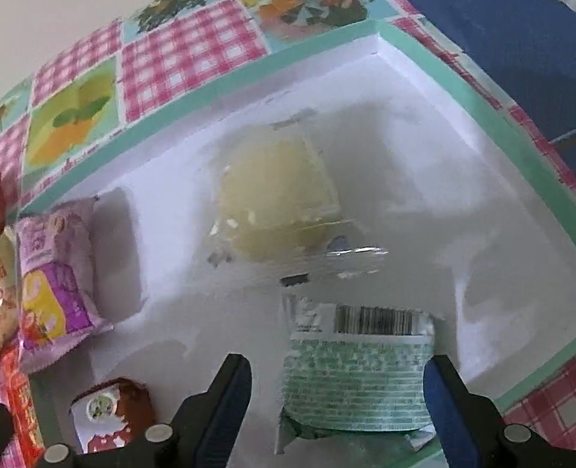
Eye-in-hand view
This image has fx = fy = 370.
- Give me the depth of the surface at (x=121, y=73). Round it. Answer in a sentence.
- The camera is 0.29m from the surface at (x=121, y=73).
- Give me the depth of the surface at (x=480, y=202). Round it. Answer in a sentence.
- The camera is 0.17m from the surface at (x=480, y=202).
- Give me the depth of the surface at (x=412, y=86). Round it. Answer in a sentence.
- The camera is 0.22m from the surface at (x=412, y=86).
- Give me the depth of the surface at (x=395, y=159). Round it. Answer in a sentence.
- The camera is 0.20m from the surface at (x=395, y=159).
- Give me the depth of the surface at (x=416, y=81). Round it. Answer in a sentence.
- The camera is 0.22m from the surface at (x=416, y=81).
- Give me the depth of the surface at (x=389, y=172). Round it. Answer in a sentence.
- The camera is 0.19m from the surface at (x=389, y=172).
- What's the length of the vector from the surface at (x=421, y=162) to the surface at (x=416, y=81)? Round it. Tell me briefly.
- Roughly 0.06m.
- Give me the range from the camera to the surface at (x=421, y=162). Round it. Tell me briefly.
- Roughly 0.19m from the viewpoint.
